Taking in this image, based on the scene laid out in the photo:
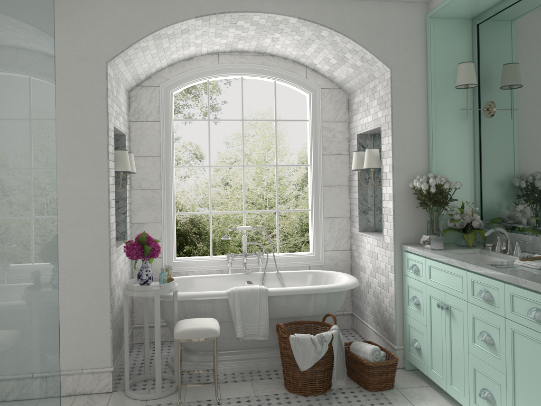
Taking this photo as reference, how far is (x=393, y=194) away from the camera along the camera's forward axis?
4292mm

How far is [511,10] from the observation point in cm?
382

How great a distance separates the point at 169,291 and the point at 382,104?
2592 mm

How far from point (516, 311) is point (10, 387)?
8.78 ft

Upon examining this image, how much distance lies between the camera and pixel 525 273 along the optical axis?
2.84m

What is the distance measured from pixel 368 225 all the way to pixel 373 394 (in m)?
1.91

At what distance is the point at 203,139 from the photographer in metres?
10.3

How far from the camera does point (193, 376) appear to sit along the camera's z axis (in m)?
4.21

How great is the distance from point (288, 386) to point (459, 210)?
7.17ft

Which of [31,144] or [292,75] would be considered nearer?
[31,144]

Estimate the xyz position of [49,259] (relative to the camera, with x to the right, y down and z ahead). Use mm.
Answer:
(-1203, 413, 2548)

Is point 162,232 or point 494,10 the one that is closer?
point 494,10

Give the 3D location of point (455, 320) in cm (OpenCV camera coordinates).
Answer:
(135, 100, 342)

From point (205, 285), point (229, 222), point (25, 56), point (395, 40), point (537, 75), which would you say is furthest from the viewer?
point (229, 222)

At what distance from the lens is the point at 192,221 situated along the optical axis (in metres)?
10.2

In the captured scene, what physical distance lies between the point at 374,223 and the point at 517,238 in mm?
1666

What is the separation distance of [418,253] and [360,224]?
1285 millimetres

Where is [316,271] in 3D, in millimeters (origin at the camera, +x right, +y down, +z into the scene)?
(497, 964, 5093)

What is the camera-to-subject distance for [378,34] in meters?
4.28

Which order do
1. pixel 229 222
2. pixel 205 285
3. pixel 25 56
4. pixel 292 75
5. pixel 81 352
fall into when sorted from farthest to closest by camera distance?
pixel 229 222, pixel 292 75, pixel 205 285, pixel 81 352, pixel 25 56

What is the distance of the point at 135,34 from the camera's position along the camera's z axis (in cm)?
395

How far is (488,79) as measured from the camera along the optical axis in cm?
414

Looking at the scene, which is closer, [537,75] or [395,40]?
[537,75]
